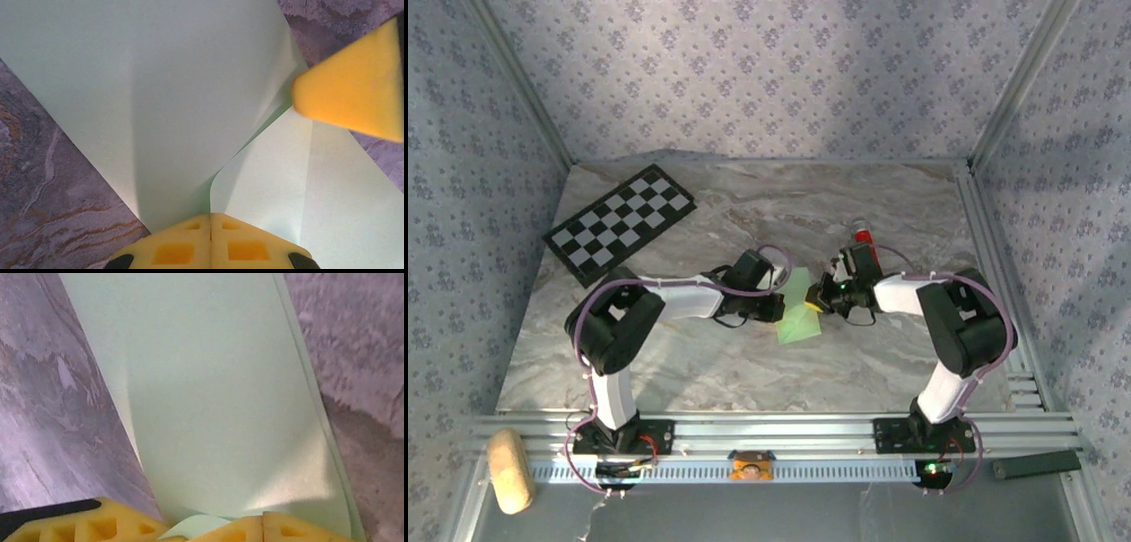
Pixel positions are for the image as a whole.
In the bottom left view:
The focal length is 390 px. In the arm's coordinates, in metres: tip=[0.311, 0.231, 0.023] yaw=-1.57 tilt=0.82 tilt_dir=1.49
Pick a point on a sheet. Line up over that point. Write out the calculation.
Sheet: pixel (208, 374)
Spot straight below the gripper: (283, 520)
Error right in the picture ~ -0.026 m
Error up in the picture ~ 0.032 m
Picture right, in the arm's axes = (cos(yaw), sin(yaw)) = (cos(-1.57), sin(-1.57)) = (0.001, -1.000)
Picture up, in the arm's axes = (-sin(yaw), cos(yaw)) = (1.000, 0.001)
Move = error right * picture right + error up * picture up = -0.026 * (0.001, -1.000) + 0.032 * (1.000, 0.001) = (0.032, 0.026) m
Target = tip + move = (0.311, 0.231) + (0.032, 0.026) = (0.343, 0.257) m
Distance to move = sqrt(0.032**2 + 0.026**2) = 0.041 m
Lined up before moving (within 0.02 m)? 0.041 >= 0.02, so no
